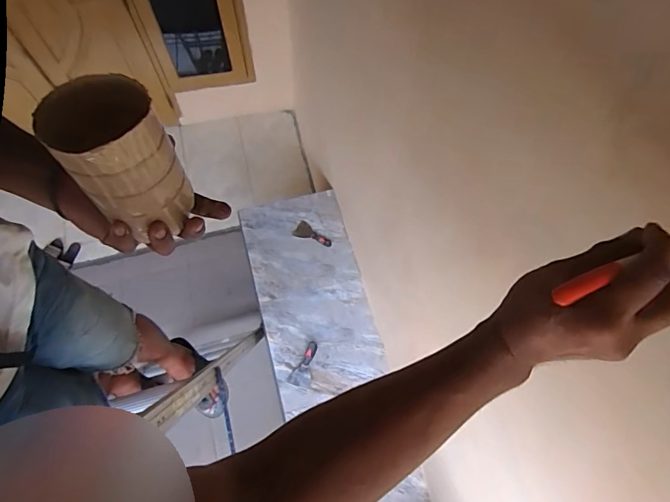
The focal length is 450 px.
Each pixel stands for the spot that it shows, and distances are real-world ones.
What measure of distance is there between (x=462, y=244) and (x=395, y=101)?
82.6cm

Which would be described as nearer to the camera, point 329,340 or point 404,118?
point 329,340

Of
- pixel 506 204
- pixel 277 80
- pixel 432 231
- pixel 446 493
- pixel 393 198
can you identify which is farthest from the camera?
pixel 277 80

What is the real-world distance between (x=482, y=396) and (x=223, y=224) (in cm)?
243.6

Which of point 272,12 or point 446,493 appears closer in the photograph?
point 446,493

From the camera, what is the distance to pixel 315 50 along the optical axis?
7.557 ft

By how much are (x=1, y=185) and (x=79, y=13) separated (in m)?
1.858

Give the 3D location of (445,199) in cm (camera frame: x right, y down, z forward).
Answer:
(52.0, -24.2, 209.7)

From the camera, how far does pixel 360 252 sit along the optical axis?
2262mm

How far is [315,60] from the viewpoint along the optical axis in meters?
2.356

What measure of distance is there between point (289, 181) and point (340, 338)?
124.3cm

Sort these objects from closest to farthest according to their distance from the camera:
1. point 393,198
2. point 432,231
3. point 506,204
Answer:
point 506,204, point 432,231, point 393,198

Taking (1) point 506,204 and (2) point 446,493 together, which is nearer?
(2) point 446,493

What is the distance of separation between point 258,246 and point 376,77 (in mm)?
1046

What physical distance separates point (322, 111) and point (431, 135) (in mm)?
670

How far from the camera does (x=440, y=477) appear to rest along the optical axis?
5.532 feet

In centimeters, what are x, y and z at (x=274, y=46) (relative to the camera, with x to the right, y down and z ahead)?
(-32.1, -108.1, 235.6)

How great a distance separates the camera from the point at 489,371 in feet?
1.134

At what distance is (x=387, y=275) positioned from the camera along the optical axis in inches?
83.30

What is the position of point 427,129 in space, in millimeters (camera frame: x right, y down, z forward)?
(468, -615, 2258)

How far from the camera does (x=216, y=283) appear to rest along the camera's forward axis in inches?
98.72

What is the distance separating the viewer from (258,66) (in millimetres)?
2488

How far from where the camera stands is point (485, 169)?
1985mm
